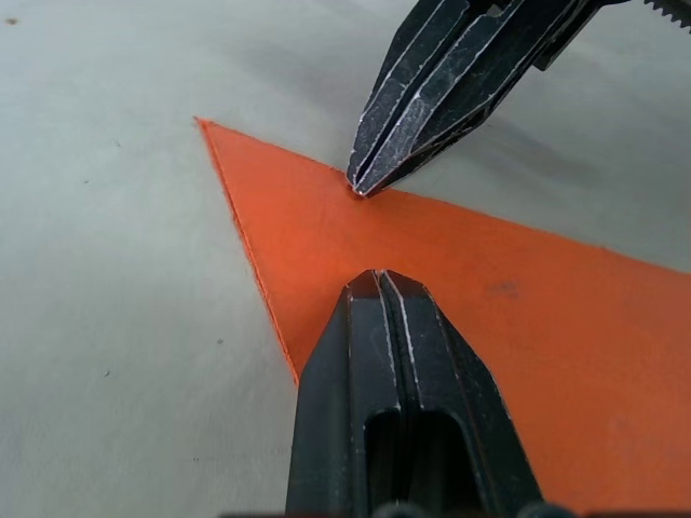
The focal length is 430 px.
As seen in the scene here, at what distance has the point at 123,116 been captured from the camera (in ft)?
0.381

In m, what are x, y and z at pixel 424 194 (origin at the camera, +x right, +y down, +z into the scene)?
(0.024, -0.019, 0.129)

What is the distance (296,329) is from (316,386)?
0.028 meters

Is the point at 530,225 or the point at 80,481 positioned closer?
the point at 80,481

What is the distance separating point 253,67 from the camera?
134 millimetres

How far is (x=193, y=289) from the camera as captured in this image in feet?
0.315

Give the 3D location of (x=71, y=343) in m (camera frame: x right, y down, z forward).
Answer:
(-0.056, 0.017, 0.085)

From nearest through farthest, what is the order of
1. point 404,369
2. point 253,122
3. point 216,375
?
1. point 404,369
2. point 216,375
3. point 253,122

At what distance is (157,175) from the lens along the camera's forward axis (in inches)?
4.29

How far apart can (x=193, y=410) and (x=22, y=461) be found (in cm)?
2.9

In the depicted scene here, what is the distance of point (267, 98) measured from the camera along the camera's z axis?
5.07 inches

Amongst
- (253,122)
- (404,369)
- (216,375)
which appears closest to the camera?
(404,369)

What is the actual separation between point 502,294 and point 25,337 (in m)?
0.108

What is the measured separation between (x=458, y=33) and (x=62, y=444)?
11.6 cm

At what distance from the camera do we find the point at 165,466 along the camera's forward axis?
79 mm

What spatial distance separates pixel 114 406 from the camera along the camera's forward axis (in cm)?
8.2

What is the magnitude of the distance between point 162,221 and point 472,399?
0.081 meters

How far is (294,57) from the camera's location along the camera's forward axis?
14.0 cm

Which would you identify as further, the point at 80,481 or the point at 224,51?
the point at 224,51

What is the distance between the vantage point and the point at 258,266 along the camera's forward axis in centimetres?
9.9

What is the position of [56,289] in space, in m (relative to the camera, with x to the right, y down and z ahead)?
(-0.062, 0.007, 0.089)

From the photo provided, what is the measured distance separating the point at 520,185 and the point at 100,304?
0.122m
